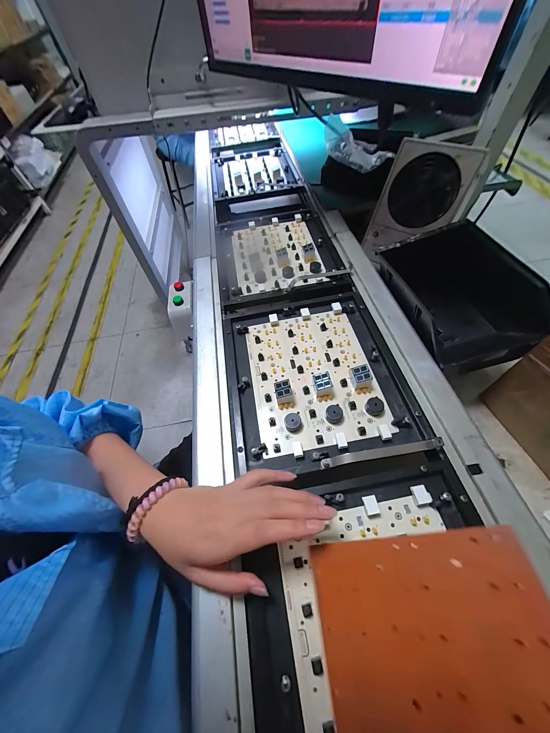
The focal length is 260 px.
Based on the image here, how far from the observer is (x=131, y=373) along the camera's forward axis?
51.39 inches

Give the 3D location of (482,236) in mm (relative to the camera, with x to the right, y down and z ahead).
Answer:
(333, -208, 420)

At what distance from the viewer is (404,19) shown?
0.298 metres

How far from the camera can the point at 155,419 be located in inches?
45.77

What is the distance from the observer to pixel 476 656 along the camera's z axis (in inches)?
6.27

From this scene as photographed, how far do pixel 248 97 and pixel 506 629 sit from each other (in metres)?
0.878

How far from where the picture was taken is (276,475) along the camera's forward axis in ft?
0.895

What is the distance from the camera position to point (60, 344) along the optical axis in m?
1.476

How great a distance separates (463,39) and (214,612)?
619 millimetres

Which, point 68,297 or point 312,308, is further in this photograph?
point 68,297

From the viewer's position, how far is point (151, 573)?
0.289 metres

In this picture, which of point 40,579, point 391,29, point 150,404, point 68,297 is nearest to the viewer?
point 40,579

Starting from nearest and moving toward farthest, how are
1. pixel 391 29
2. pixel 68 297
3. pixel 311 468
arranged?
pixel 311 468 → pixel 391 29 → pixel 68 297

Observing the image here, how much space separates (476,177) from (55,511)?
0.711m

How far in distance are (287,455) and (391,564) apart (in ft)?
0.466

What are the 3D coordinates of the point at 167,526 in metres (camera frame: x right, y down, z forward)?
(-0.096, 0.143, 0.234)

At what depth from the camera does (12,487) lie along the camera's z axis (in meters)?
0.198

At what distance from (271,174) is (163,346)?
0.986 m

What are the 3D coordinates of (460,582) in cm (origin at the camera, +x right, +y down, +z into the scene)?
(12.5, 14.5, 17.6)

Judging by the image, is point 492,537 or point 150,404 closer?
point 492,537

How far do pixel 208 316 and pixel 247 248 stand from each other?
0.208 meters

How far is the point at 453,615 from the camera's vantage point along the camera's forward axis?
172 mm

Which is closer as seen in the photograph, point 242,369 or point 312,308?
point 242,369
